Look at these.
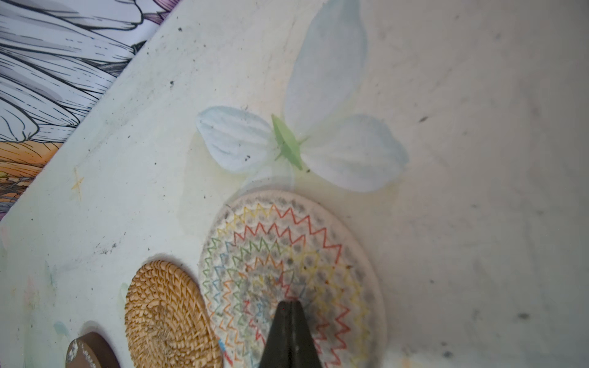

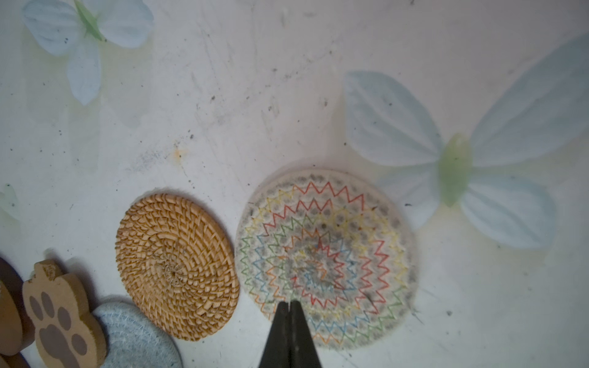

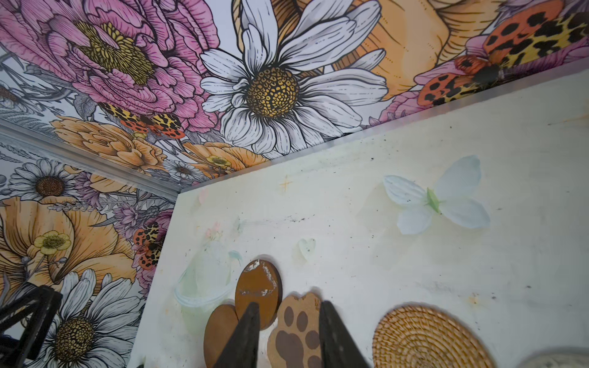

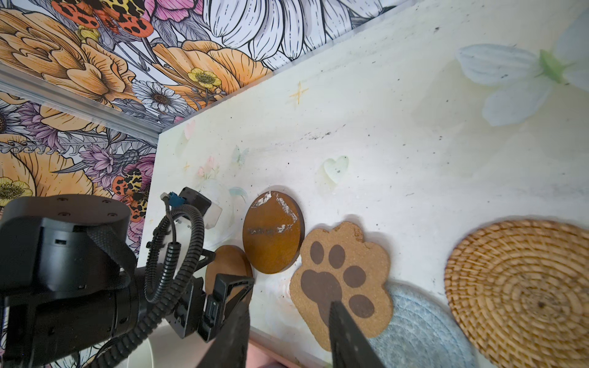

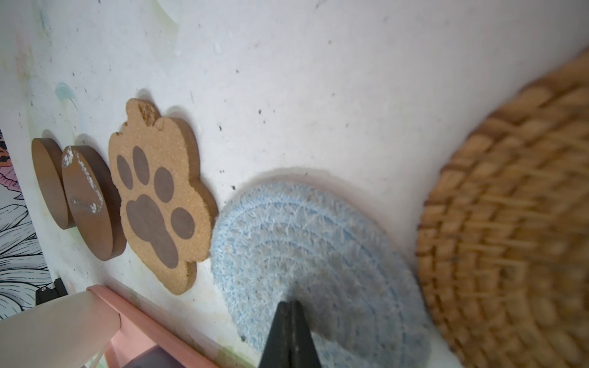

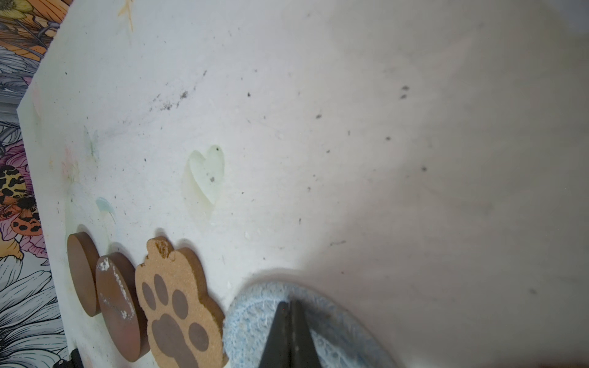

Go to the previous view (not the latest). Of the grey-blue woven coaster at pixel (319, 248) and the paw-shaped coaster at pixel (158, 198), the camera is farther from the paw-shaped coaster.
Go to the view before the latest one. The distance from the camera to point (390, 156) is 2.8 in.
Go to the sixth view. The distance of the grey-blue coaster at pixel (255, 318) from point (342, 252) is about 2.6 in.
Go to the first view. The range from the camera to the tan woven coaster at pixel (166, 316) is 6.1 in.
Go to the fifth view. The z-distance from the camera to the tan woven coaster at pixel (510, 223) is 2.2 in.
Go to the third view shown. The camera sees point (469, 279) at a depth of 8.3 in.
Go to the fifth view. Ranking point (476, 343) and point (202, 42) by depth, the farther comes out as point (202, 42).
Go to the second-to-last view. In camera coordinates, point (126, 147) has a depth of 6.0 in.
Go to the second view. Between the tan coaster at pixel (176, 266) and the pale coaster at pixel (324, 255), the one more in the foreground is the pale coaster.
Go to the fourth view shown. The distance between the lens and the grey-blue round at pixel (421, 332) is 7.1 in.
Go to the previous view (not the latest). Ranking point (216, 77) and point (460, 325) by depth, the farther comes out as point (216, 77).
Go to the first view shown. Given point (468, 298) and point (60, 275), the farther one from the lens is point (60, 275).
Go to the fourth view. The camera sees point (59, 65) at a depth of 16.5 in.
